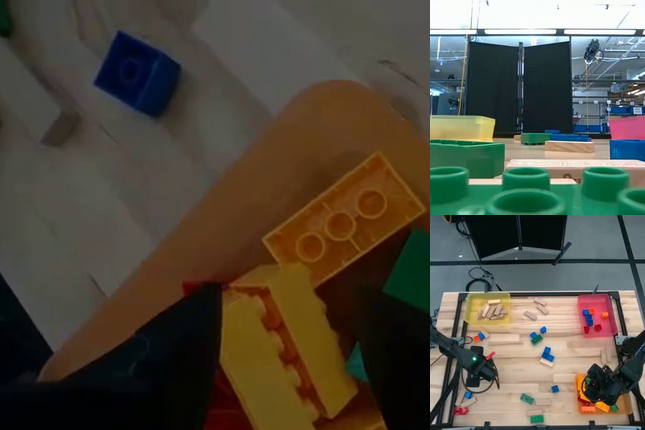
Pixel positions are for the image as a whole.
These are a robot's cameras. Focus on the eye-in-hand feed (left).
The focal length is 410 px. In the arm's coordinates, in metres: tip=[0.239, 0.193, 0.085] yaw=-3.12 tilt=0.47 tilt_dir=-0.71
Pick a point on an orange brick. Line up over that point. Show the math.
Orange brick: pixel (345, 218)
Where the gripper would land: (338, 262)
Offset right in the picture ≈ 0.002 m
Offset up in the picture ≈ 0.019 m
Picture right, in the arm's axes = (cos(yaw), sin(yaw)) = (cos(-3.12), sin(-3.12)) = (-1.000, -0.022)
Picture up, in the arm's axes = (-sin(yaw), cos(yaw)) = (0.022, -1.000)
Move = offset right · picture right + offset up · picture up = 0.002 · (-1.000, -0.022) + 0.019 · (0.022, -1.000) = (-0.002, -0.019) m
Goal = tip + move = (0.239, 0.193) + (-0.002, -0.019) = (0.237, 0.174) m
Distance to move = √((-0.002)² + (-0.019)²) = 0.019 m
Lined up already (within 0.02 m)? 0.019 < 0.02, so yes
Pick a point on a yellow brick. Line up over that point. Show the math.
Yellow brick: pixel (261, 367)
Where the gripper would land: (338, 262)
Offset right in the picture ≈ -0.023 m
Offset up in the picture ≈ -0.038 m
Picture right, in the arm's axes = (cos(yaw), sin(yaw)) = (cos(-3.12), sin(-3.12)) = (-1.000, -0.022)
Picture up, in the arm's axes = (-sin(yaw), cos(yaw)) = (0.022, -1.000)
Move = offset right · picture right + offset up · picture up = -0.023 · (-1.000, -0.022) + (-0.038) · (0.022, -1.000) = (0.022, 0.039) m
Goal = tip + move = (0.239, 0.193) + (0.022, 0.039) = (0.261, 0.232) m
Distance to move = √(0.022² + 0.039²) = 0.045 m
Lined up already (within 0.02 m)? 0.045 ≥ 0.02, so no
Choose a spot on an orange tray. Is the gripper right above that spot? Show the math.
Orange tray: pixel (326, 151)
Where the gripper would land: (338, 262)
Offset right in the picture ≈ -0.010 m
Offset up in the picture ≈ 0.051 m
Picture right, in the arm's axes = (cos(yaw), sin(yaw)) = (cos(-3.12), sin(-3.12)) = (-1.000, -0.022)
Picture up, in the arm's axes = (-sin(yaw), cos(yaw)) = (0.022, -1.000)
Move = offset right · picture right + offset up · picture up = -0.010 · (-1.000, -0.022) + 0.051 · (0.022, -1.000) = (0.011, -0.051) m
Goal = tip + move = (0.239, 0.193) + (0.011, -0.051) = (0.250, 0.142) m
Distance to move = √(0.011² + (-0.051)²) = 0.052 m
Lined up (within 0.02 m)? 0.052 ≥ 0.02, so no
